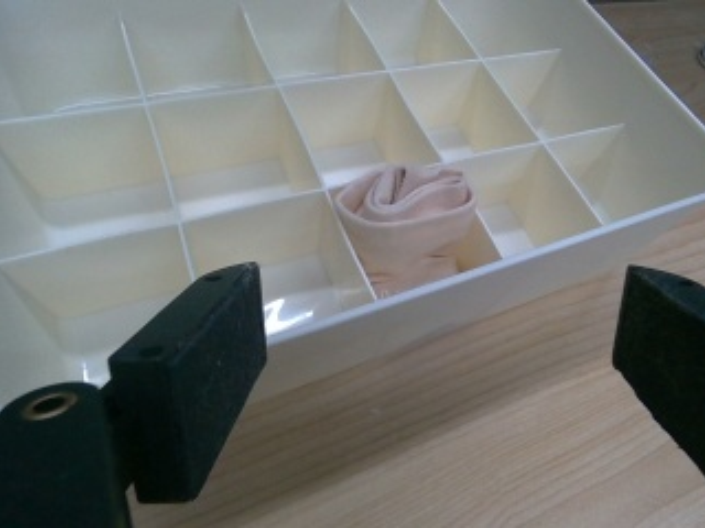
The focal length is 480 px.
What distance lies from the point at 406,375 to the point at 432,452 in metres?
0.03

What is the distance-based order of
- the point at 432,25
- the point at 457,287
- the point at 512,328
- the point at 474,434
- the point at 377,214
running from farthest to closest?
the point at 432,25 > the point at 512,328 > the point at 474,434 > the point at 377,214 > the point at 457,287

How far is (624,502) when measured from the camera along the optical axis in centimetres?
19.5

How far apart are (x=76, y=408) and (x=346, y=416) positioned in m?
0.15

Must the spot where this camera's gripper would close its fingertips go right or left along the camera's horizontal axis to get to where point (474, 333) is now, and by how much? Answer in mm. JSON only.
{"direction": "right", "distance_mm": 40}

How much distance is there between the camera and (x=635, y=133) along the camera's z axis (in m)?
0.24

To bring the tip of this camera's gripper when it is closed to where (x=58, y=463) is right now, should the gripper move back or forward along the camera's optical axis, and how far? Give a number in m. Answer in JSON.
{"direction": "back", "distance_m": 0.057}

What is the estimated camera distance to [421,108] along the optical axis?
0.27 m

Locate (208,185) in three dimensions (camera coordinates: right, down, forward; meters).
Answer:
(-0.072, -0.040, 0.250)

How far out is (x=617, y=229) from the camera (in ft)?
0.57

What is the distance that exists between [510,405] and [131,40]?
0.26 m

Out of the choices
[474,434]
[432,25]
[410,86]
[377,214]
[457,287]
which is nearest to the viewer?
[457,287]

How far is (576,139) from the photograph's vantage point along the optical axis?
0.24 meters

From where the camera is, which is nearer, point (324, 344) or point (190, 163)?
point (324, 344)

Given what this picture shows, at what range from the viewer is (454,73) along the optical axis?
258 millimetres

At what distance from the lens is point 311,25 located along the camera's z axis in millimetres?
276

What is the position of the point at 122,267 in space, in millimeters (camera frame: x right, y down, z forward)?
(-88, 1, 192)

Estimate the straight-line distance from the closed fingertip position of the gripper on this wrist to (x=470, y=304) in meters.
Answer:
0.08

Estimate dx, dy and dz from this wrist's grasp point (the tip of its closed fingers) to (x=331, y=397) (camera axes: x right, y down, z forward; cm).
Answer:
(-2.8, 4.9, 9.3)

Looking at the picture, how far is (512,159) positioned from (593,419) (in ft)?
0.43

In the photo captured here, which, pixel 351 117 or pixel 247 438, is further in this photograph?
pixel 351 117

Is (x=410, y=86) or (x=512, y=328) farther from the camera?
(x=410, y=86)

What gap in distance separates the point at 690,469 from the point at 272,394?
0.632ft

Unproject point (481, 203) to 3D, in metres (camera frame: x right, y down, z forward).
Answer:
(0.071, -0.033, 0.258)

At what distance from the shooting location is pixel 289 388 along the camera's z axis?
19.8 centimetres

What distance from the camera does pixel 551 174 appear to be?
229 mm

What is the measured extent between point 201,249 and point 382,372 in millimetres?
93
